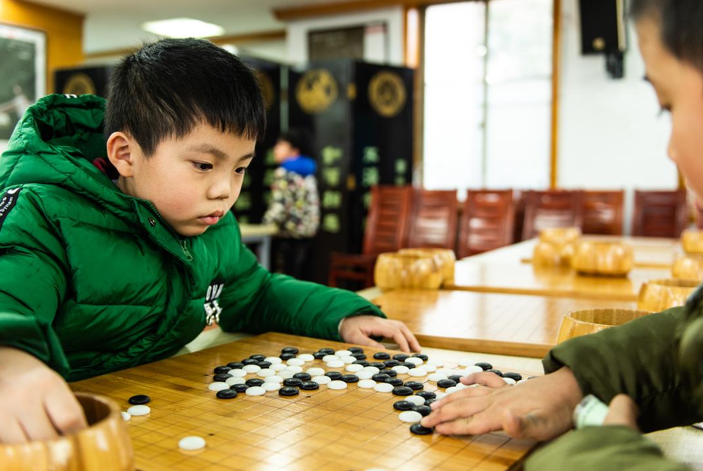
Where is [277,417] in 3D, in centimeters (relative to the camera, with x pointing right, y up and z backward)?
(-8, -20, -75)

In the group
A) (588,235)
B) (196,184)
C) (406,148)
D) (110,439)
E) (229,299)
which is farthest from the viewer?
(406,148)

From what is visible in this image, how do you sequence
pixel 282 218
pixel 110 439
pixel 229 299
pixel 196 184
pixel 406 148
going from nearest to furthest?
1. pixel 110 439
2. pixel 196 184
3. pixel 229 299
4. pixel 282 218
5. pixel 406 148

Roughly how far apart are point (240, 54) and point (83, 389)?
24.1 ft

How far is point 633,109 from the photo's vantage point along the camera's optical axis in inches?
257

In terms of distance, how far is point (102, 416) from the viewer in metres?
0.59

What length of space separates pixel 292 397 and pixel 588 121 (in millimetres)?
6563

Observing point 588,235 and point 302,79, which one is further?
point 302,79

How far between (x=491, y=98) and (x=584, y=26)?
1.20m

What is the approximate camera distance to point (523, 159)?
7.09 m

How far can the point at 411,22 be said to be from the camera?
757 centimetres

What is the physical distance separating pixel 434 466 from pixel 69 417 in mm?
326

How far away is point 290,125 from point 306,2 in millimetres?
1904

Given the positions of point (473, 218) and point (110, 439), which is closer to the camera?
point (110, 439)

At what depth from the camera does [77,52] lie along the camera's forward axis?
827cm

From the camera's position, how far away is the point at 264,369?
95cm

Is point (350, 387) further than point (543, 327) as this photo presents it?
No

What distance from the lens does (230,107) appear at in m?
1.02

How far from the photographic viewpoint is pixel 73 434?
0.51m

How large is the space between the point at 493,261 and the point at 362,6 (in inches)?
229

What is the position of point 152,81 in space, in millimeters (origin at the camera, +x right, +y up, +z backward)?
(-312, 242, -1034)

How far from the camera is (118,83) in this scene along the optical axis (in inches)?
43.7

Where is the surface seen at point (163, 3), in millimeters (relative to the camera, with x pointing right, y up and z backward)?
(-2212, 2731, -7745)
